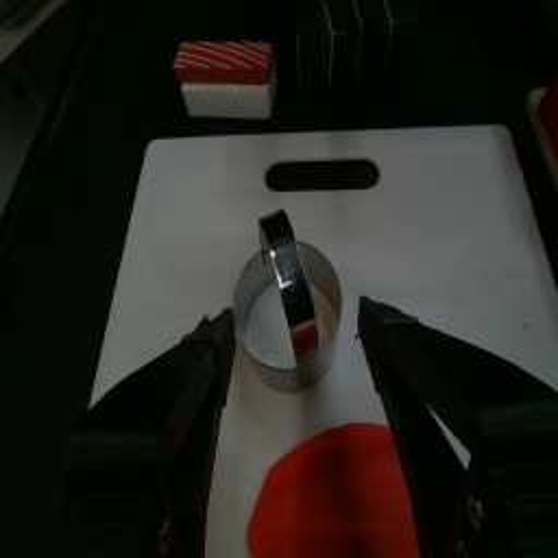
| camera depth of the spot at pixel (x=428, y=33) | 12.2 in |
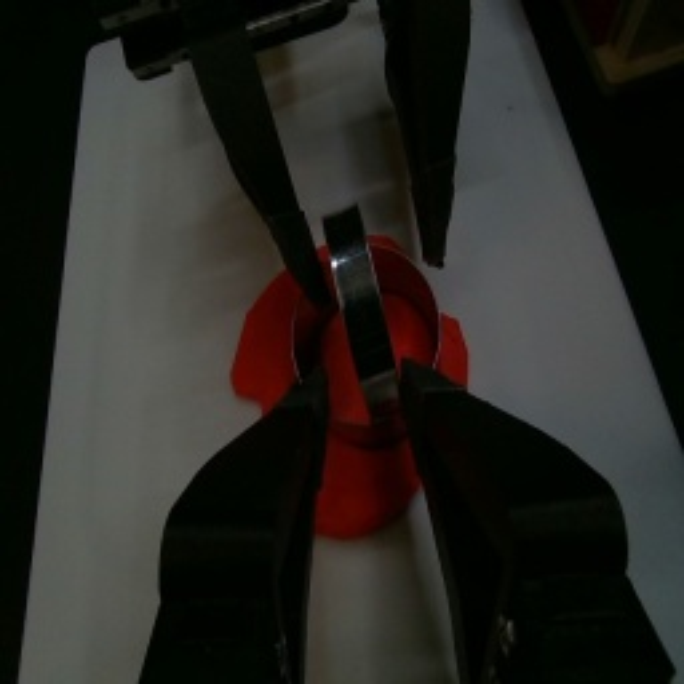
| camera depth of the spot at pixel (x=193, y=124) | 9.9 in |
